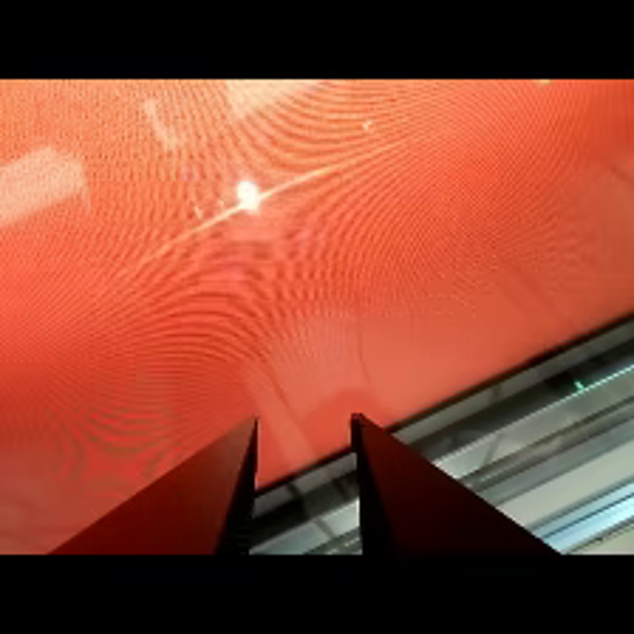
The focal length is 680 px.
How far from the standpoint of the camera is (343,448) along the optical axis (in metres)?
0.323

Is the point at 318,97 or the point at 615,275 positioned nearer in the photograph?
the point at 318,97

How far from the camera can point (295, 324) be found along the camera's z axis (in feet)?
0.845

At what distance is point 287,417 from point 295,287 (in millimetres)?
72

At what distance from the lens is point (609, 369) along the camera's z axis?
0.344 m

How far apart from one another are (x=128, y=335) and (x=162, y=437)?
0.059 m

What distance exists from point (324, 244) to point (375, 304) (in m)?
0.040

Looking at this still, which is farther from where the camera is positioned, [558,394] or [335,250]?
[558,394]

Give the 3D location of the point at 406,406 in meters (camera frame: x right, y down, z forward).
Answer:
(0.051, 0.036, 0.314)

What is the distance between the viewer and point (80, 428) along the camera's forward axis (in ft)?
0.854

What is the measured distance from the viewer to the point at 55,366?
0.237 meters

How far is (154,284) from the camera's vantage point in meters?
0.226

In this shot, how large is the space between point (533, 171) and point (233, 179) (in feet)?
0.358

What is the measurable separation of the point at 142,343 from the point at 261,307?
4.4cm

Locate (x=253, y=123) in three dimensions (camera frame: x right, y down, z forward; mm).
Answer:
(-12, -60, 198)

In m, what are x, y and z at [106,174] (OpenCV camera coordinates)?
(-0.054, -0.044, 0.195)

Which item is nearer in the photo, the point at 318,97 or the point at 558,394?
the point at 318,97

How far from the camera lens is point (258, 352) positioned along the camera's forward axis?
262 millimetres

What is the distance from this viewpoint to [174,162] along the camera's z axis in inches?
7.83

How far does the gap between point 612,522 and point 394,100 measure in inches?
12.43

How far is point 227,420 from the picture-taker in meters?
0.282
